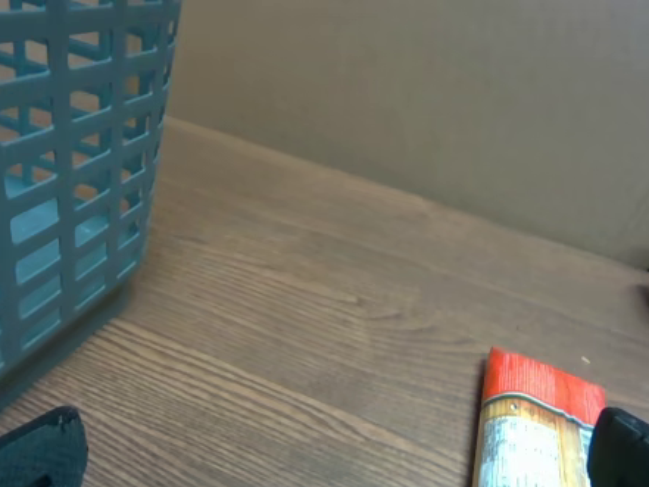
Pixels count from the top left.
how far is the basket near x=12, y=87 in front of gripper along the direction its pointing About 11.2 cm
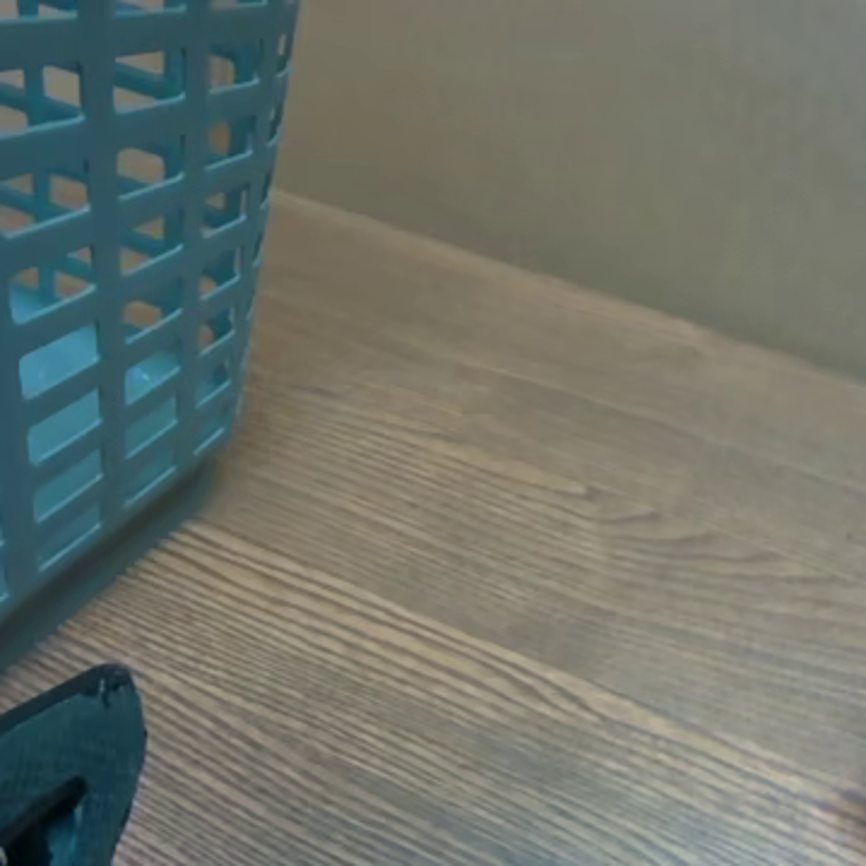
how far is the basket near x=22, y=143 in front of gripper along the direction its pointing About 11.2 cm
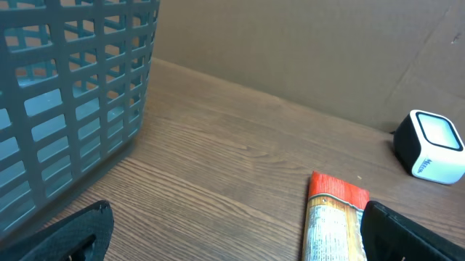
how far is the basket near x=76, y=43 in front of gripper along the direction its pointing About 11.2 cm
